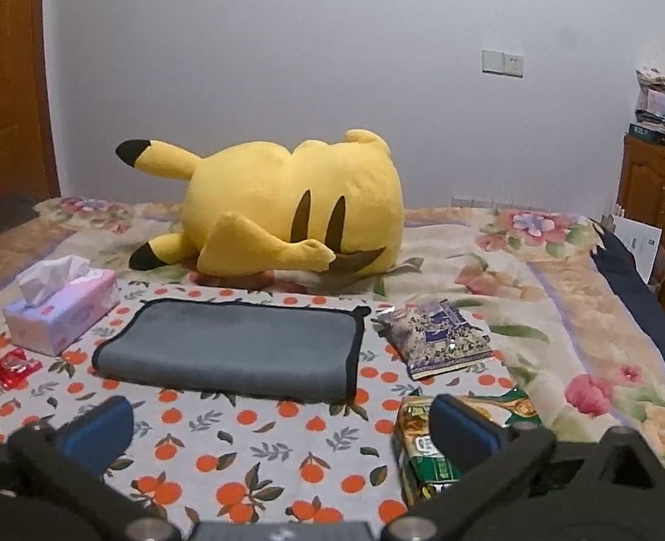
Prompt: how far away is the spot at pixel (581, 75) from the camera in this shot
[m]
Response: The z-distance from the camera to the spot at pixel (581, 75) is 1.51 metres.

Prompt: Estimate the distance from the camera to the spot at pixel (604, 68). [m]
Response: In camera coordinates, the spot at pixel (604, 68) has a depth of 1.48 metres.

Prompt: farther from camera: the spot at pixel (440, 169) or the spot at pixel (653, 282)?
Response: Of the spot at pixel (440, 169) and the spot at pixel (653, 282), the one with the larger depth is the spot at pixel (440, 169).

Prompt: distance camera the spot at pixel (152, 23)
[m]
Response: Judging by eye, the spot at pixel (152, 23) is 1.58 metres from the camera.

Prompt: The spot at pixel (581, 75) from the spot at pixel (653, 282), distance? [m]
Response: Taking depth into account, the spot at pixel (581, 75) and the spot at pixel (653, 282) are 0.86 metres apart.

